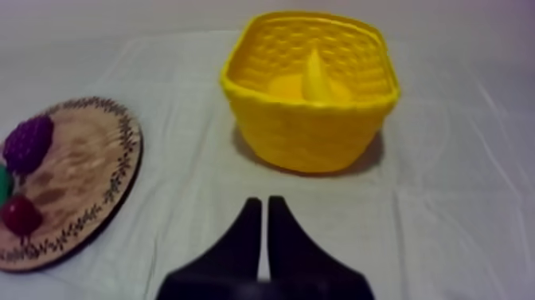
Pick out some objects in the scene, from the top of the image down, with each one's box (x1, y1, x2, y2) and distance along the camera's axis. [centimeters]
1. yellow basket: [221, 12, 400, 172], 29.4 cm
2. yellow toy banana: [302, 47, 333, 102], 42.9 cm
3. round wooden board: [0, 97, 143, 271], 35.3 cm
4. purple toy grapes: [3, 115, 54, 176], 31.9 cm
5. red toy cherry: [0, 195, 43, 236], 25.2 cm

